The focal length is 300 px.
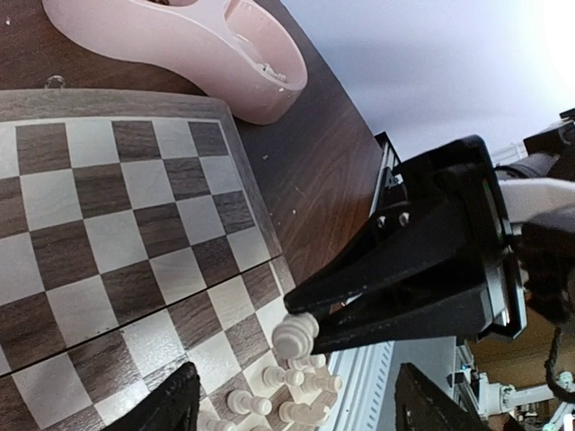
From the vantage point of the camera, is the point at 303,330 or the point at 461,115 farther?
the point at 461,115

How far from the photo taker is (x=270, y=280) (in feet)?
0.731

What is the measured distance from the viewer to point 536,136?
0.174 m

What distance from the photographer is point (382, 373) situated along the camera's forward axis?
0.353m

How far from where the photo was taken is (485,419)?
69.0 cm

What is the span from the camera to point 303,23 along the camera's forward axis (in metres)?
0.530

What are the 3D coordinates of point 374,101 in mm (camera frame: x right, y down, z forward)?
(175, -275, 622)

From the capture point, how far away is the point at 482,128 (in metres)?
0.584

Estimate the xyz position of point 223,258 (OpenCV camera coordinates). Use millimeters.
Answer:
(-48, 22, 196)

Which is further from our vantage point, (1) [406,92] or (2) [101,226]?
(1) [406,92]

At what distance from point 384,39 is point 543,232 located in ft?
1.960

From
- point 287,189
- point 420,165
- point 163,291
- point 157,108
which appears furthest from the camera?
point 287,189

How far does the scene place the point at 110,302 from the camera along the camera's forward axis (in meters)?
0.130

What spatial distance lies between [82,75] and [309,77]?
370 millimetres

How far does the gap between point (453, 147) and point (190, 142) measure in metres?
0.169

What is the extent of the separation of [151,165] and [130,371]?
121 mm

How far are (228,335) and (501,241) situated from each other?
0.529 feet

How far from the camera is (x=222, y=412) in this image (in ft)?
0.512

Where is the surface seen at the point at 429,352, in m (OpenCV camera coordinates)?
(0.257, 0.246, 0.509)

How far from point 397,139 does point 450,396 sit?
62.2 centimetres

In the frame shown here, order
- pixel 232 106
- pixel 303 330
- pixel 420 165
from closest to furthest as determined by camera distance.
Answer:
1. pixel 303 330
2. pixel 420 165
3. pixel 232 106

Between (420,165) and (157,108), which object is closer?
(420,165)

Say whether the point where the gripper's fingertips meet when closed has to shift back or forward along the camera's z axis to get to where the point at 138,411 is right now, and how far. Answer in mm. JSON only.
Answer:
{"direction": "back", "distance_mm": 33}

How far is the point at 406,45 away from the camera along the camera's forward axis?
1.692ft

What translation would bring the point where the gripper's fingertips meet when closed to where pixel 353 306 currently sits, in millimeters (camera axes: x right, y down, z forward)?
(24, -17, 33)

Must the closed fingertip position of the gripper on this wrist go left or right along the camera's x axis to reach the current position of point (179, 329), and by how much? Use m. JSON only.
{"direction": "left", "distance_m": 0.067}

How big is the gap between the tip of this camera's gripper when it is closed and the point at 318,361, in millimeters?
114
